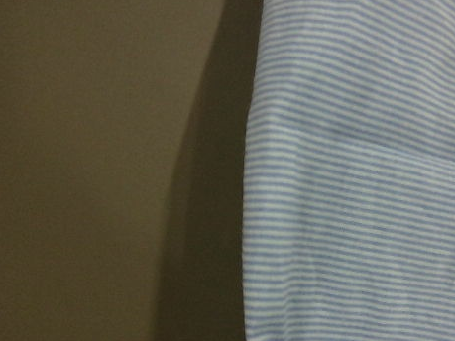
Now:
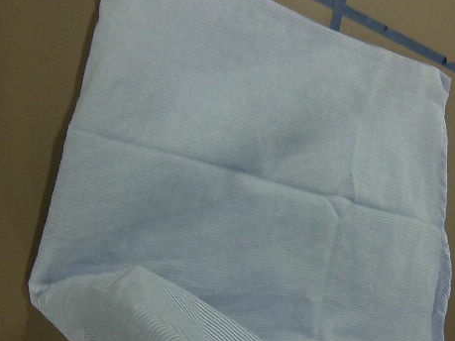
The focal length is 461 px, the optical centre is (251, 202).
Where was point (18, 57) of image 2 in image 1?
out of view
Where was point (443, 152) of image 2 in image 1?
out of view
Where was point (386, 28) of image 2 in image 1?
out of view
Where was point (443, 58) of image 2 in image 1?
out of view
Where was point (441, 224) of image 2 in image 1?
out of view
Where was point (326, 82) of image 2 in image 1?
out of view
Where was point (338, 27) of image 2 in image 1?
out of view
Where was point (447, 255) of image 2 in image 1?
out of view
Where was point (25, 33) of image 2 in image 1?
out of view
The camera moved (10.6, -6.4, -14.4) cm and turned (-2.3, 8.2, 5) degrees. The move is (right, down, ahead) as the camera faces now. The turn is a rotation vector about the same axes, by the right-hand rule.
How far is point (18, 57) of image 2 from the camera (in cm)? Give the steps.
In image 1: out of view, so can't triangulate
Estimated depth: about 30.8 cm
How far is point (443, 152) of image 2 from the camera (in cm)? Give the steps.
In image 1: out of view, so can't triangulate
Estimated depth: about 43.8 cm
